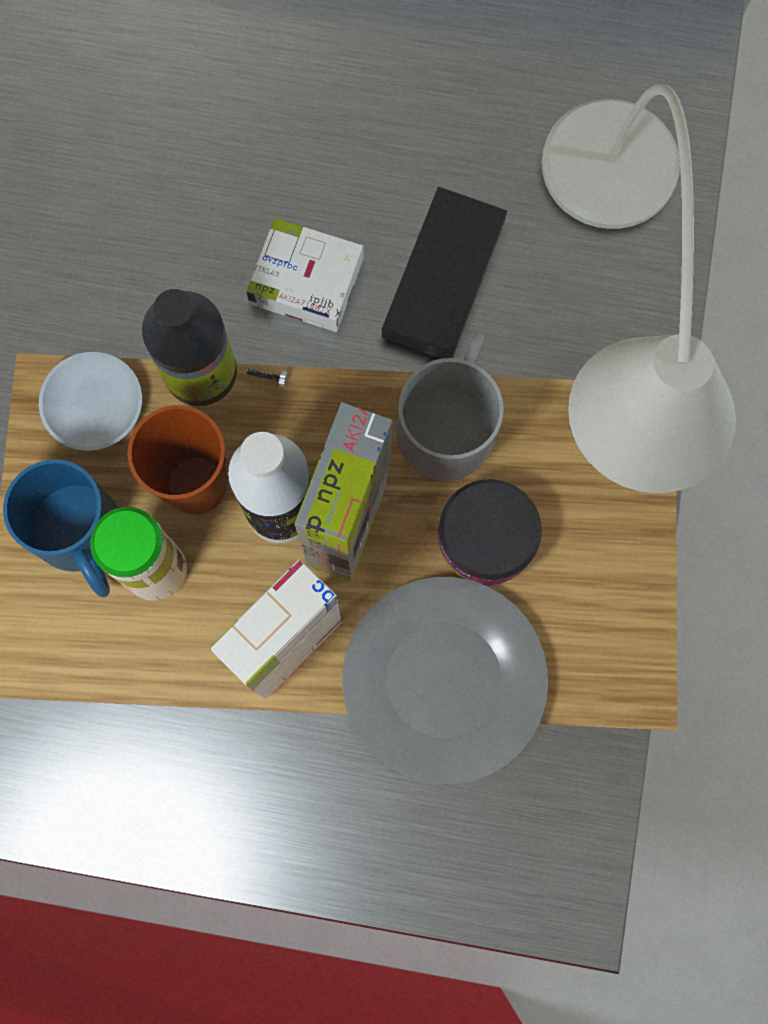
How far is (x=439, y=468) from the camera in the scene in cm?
100.3

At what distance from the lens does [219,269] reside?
3.548 feet

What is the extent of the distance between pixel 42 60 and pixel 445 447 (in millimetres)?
521

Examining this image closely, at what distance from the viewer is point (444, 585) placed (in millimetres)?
1011

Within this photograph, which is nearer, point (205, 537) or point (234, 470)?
point (234, 470)

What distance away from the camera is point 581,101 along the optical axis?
1120mm

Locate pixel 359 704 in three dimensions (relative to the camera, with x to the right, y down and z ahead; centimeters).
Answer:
(-2.0, 15.7, 99.1)

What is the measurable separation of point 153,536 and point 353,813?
0.284 metres

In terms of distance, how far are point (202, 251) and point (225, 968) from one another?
86.8 centimetres

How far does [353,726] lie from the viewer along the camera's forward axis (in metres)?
0.985

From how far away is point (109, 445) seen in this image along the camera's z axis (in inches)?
40.41

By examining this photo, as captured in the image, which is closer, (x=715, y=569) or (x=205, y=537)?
(x=205, y=537)

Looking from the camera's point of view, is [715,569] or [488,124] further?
[715,569]

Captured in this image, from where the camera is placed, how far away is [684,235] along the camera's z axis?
795mm

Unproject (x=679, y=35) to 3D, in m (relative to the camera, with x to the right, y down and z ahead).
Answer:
(0.276, -0.445, 1.135)

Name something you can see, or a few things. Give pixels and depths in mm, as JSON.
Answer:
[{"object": "box", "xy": [444, 274], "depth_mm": 1057}, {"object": "plate", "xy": [445, 680], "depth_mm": 1004}]

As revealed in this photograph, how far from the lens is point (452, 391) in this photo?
105.6 cm

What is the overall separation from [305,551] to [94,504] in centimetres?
20.3
